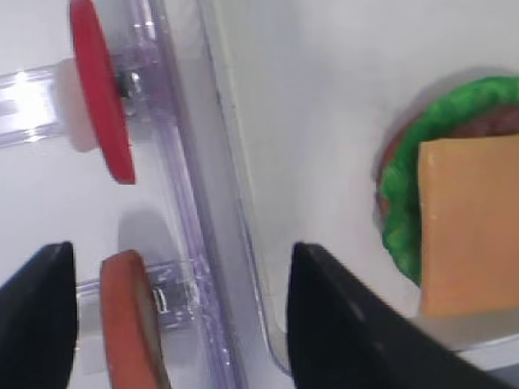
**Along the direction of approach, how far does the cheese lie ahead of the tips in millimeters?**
Depth-wise, along the approach, the cheese lies in front of the fingers by 129 millimeters.

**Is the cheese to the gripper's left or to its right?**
To reach the cheese, the hand has to go right.

